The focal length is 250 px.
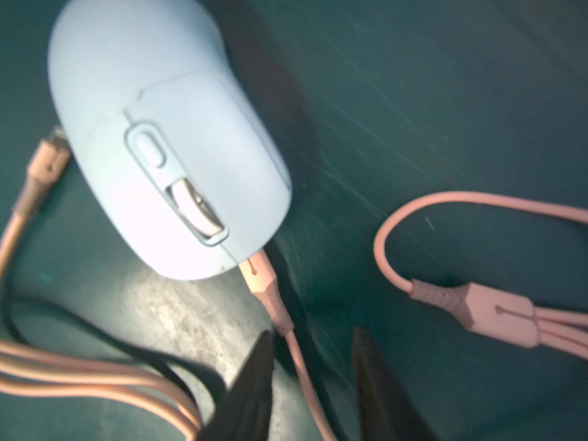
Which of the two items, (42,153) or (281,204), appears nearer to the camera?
(281,204)

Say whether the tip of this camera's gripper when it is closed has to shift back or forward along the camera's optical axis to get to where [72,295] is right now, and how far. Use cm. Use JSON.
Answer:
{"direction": "forward", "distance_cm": 1.9}

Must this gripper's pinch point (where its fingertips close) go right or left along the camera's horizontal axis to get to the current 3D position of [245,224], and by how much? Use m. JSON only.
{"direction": "left", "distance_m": 0.022}

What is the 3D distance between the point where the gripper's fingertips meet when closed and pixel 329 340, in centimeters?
0.9

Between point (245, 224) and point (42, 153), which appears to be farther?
point (42, 153)

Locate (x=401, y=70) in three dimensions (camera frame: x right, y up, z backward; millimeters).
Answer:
(44, 56, -94)

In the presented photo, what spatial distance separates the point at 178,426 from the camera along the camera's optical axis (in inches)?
4.05

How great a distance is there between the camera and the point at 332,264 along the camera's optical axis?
0.100 meters

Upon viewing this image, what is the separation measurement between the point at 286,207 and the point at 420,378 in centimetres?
8.1

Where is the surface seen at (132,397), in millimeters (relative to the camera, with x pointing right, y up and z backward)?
(-61, -63, -102)

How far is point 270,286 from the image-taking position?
9.7 cm

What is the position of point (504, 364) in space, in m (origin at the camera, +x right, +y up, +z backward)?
(0.080, -0.051, -0.092)

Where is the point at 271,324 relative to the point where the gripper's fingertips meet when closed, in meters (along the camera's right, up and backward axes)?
(-0.015, 0.006, -0.006)

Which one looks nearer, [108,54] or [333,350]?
[108,54]

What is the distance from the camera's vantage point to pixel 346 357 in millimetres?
100

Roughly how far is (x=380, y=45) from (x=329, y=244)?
3.07 inches

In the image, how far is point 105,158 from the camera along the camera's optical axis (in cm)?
7.2

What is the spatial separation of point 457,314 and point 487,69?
0.089 metres

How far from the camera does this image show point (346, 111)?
98 millimetres

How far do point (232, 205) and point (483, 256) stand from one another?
9.5 centimetres

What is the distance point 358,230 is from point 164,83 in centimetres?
7.9

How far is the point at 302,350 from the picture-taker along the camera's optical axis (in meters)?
0.103

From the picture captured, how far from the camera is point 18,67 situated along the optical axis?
119 mm

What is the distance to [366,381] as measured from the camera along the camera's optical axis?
78mm

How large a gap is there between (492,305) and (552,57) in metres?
0.092
